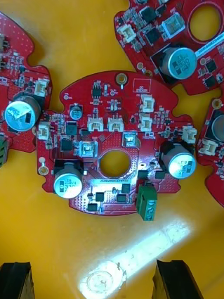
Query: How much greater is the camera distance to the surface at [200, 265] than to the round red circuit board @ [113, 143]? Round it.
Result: Approximately 4 cm
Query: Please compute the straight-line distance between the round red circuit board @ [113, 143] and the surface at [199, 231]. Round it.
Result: Approximately 9 cm
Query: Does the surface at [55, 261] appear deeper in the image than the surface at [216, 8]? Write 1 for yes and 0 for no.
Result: 1
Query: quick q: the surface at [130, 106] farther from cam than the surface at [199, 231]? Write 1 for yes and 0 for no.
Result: 0
